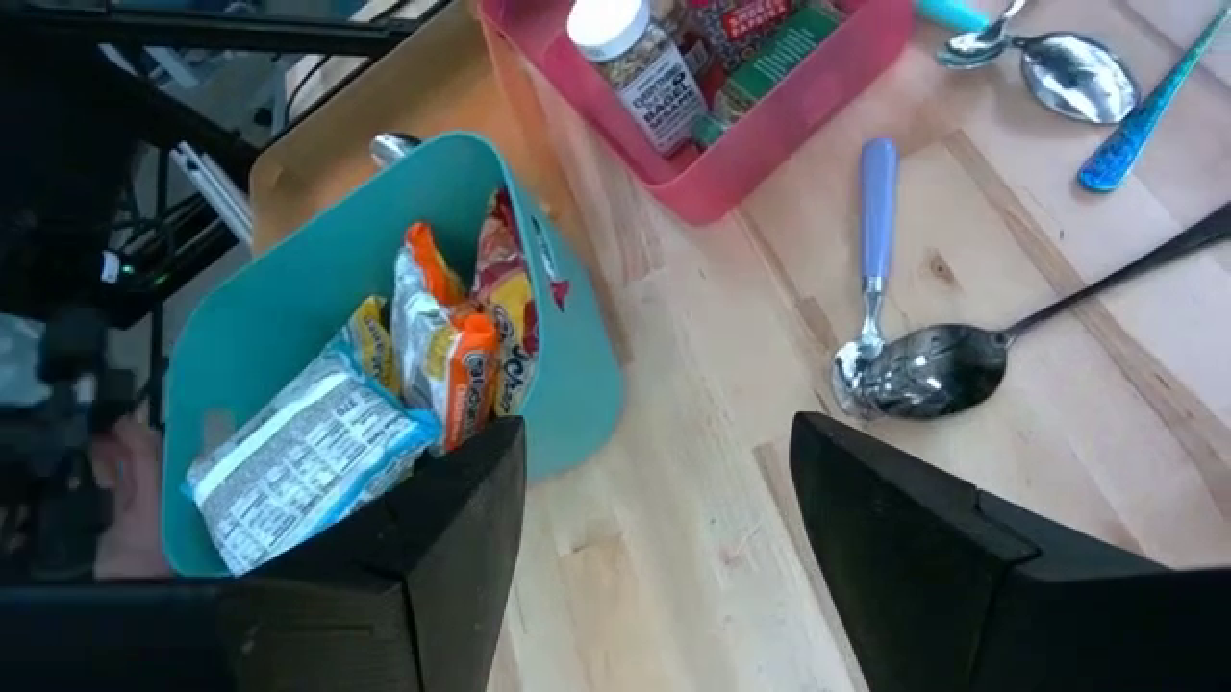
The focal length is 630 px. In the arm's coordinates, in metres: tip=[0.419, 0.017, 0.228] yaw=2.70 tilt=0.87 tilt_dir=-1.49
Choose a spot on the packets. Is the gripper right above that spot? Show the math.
Packets: pixel (427, 331)
Spot straight below the gripper: (886, 534)
Gap right in the image ≈ -0.200 m
Gap up in the image ≈ 0.105 m
Image right, in the arm's axes = (cos(yaw), sin(yaw)) = (cos(2.70), sin(2.70)) = (-0.904, 0.427)
Image up, in the arm's axes = (-sin(yaw), cos(yaw)) = (-0.427, -0.904)
Move = gap right · image right + gap up · image up = -0.200 · (-0.904, 0.427) + 0.105 · (-0.427, -0.904) = (0.136, -0.180) m
Goal = tip + move = (0.419, 0.017) + (0.136, -0.180) = (0.555, -0.163) m
Distance to move = √(0.136² + (-0.180)²) = 0.226 m
Lined up (within 0.02 m)? 0.226 ≥ 0.02, so no
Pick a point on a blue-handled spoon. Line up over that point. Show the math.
Blue-handled spoon: pixel (876, 212)
Spot straight below the gripper: (886, 534)
Gap right in the image ≈ 0.020 m
Gap up in the image ≈ 0.166 m
Image right, in the arm's axes = (cos(yaw), sin(yaw)) = (cos(2.70), sin(2.70)) = (-0.904, 0.427)
Image up, in the arm's axes = (-sin(yaw), cos(yaw)) = (-0.427, -0.904)
Move = gap right · image right + gap up · image up = 0.020 · (-0.904, 0.427) + 0.166 · (-0.427, -0.904) = (-0.089, -0.142) m
Goal = tip + move = (0.419, 0.017) + (-0.089, -0.142) = (0.330, -0.125) m
Distance to move = √((-0.089)² + (-0.142)²) = 0.168 m
Lined up before moving (within 0.02 m)? 0.168 ≥ 0.02, so no
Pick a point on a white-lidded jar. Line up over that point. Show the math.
White-lidded jar: pixel (631, 62)
Spot straight below the gripper: (886, 534)
Gap right in the image ≈ -0.079 m
Gap up in the image ≈ 0.242 m
Image right, in the arm's axes = (cos(yaw), sin(yaw)) = (cos(2.70), sin(2.70)) = (-0.904, 0.427)
Image up, in the arm's axes = (-sin(yaw), cos(yaw)) = (-0.427, -0.904)
Move = gap right · image right + gap up · image up = -0.079 · (-0.904, 0.427) + 0.242 · (-0.427, -0.904) = (-0.032, -0.253) m
Goal = tip + move = (0.419, 0.017) + (-0.032, -0.253) = (0.387, -0.236) m
Distance to move = √((-0.032)² + (-0.253)²) = 0.255 m
Lined up before moving (within 0.02 m)? 0.255 ≥ 0.02, so no
